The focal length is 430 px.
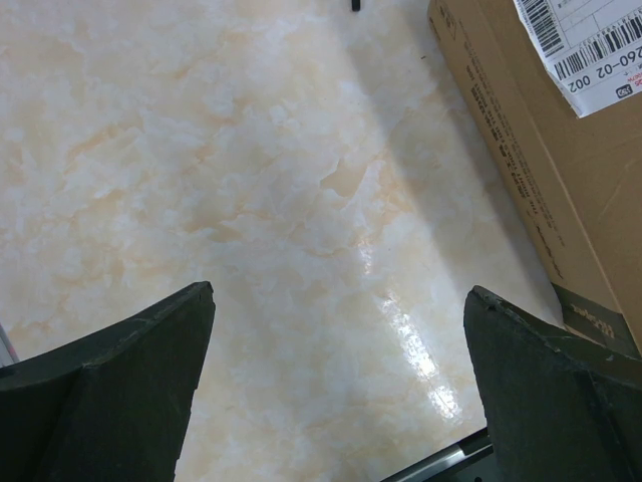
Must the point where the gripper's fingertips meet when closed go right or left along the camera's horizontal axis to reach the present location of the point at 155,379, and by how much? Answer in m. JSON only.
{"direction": "left", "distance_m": 0.045}

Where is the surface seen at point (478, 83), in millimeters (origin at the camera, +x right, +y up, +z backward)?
(111, 110, -299)

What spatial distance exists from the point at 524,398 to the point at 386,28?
1.140 feet

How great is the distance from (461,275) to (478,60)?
0.171 metres

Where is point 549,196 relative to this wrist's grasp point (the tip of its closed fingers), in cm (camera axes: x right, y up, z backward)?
(13.9, 4.7, -11.8)

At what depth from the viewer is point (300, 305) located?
37.1 cm

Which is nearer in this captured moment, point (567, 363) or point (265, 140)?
point (567, 363)

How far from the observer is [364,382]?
36.8 centimetres

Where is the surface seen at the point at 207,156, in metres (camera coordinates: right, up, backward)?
(-0.098, 0.073, -0.376)

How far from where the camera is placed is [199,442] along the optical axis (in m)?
0.375

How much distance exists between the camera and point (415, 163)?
1.202 ft

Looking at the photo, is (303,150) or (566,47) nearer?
(566,47)

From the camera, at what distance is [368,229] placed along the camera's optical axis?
0.368 m

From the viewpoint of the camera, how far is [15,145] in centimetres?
38.5

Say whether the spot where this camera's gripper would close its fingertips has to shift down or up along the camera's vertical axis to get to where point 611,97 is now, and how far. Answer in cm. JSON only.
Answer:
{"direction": "up", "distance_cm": 8.9}

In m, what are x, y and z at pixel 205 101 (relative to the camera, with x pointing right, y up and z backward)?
(-0.100, 0.120, -0.376)

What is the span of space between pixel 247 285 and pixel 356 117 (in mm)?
171

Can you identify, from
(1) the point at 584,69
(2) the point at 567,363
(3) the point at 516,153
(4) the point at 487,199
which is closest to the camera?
(2) the point at 567,363

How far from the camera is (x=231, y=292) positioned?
1.227ft

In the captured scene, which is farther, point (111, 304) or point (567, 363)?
point (111, 304)

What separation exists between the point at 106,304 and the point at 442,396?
29.9cm

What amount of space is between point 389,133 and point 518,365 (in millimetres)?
293

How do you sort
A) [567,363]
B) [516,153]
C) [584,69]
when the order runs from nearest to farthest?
[567,363]
[584,69]
[516,153]

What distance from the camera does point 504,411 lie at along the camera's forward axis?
0.364 feet

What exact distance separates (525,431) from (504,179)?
0.949 feet

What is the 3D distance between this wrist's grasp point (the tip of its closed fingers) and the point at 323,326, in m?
0.227

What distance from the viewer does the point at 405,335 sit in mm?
366
